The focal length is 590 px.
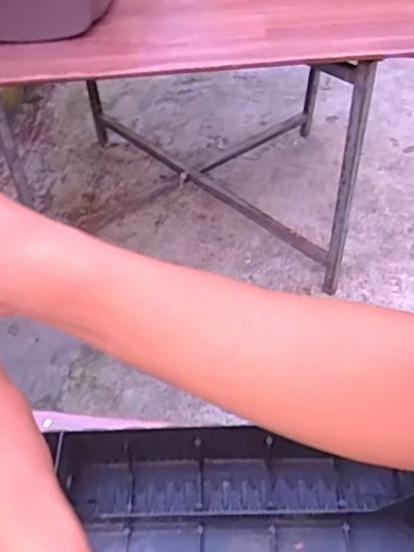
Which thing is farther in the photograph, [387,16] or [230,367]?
[387,16]

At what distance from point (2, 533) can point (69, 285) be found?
0.109 m

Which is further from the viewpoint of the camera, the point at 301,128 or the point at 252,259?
the point at 301,128

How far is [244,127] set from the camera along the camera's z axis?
89.72 inches

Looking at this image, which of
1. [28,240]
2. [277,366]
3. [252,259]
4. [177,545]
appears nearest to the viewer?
[28,240]

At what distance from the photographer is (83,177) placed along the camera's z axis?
6.998 ft

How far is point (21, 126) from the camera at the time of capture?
2.384m

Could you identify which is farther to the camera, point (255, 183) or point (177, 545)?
point (255, 183)

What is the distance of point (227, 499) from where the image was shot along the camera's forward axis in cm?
59.0

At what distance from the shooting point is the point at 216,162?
6.716 feet

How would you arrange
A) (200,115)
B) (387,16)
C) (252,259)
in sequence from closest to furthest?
(387,16) → (252,259) → (200,115)

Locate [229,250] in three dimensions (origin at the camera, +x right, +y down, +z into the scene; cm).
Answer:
(7.1, -8.4, 185.1)

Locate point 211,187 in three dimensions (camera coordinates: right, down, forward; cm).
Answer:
(1.5, -27.3, 179.7)

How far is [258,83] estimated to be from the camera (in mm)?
2397

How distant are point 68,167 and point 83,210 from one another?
0.253 metres

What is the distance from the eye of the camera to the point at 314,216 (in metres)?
1.896

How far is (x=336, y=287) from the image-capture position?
1.673 metres

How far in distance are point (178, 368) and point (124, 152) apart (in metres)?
1.987

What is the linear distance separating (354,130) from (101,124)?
3.977 ft

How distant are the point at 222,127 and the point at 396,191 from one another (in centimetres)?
72.2

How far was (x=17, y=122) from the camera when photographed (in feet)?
7.932

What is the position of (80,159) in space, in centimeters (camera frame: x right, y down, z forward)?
(-47.4, -44.0, 219.1)

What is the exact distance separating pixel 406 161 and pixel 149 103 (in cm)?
104.5
